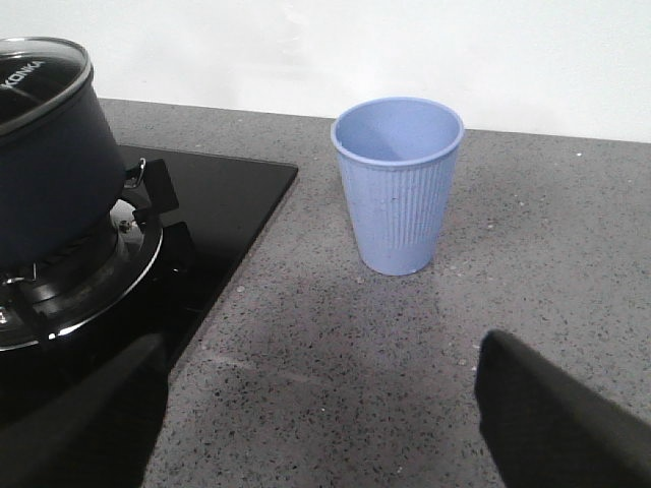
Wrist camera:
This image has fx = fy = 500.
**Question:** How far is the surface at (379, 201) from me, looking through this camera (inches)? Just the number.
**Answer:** 12.0

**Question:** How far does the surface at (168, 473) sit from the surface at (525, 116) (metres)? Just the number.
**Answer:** 0.430

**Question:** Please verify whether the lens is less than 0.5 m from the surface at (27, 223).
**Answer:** Yes

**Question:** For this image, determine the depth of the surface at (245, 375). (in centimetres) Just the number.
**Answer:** 31.3

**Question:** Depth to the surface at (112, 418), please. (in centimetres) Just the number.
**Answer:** 8.1

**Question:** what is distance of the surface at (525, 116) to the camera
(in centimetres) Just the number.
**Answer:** 49.0

